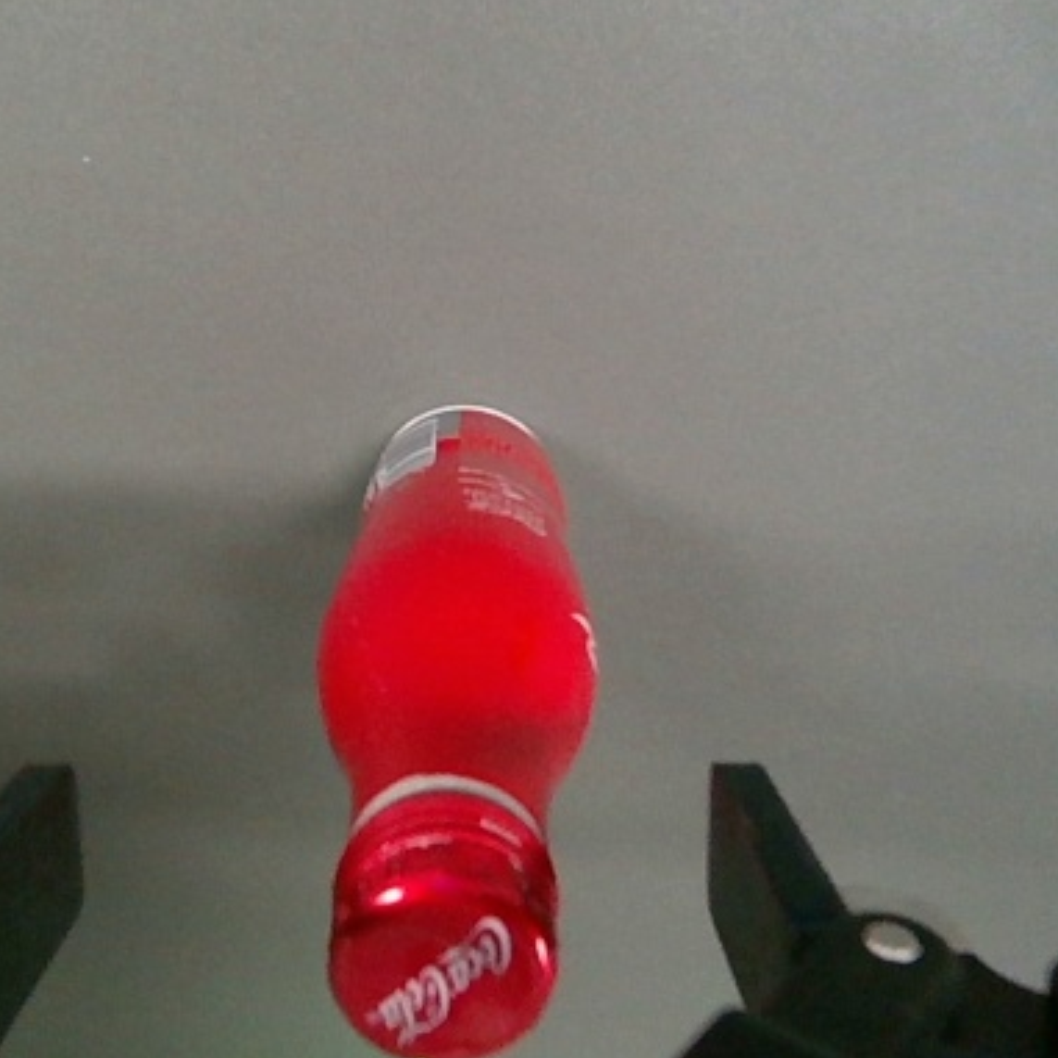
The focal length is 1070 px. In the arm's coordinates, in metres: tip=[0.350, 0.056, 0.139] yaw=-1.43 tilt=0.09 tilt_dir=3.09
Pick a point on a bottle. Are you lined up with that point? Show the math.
Bottle: at (456, 651)
Spot straight below the gripper: (381, 785)
Error right in the image ~ 0.011 m
Error up in the image ~ 0.013 m
Image right, in the arm's axes = (cos(yaw), sin(yaw)) = (cos(-1.43), sin(-1.43)) = (0.140, -0.990)
Image up, in the arm's axes = (-sin(yaw), cos(yaw)) = (0.990, 0.140)
Move = error right * image right + error up * image up = 0.011 * (0.140, -0.990) + 0.013 * (0.990, 0.140) = (0.014, -0.009) m
Target = tip + move = (0.350, 0.056) + (0.014, -0.009) = (0.364, 0.047) m
Length of the move = sqrt(0.014**2 + (-0.009)**2) = 0.017 m
Lined up (within 0.02 m)? 0.017 < 0.02, so yes
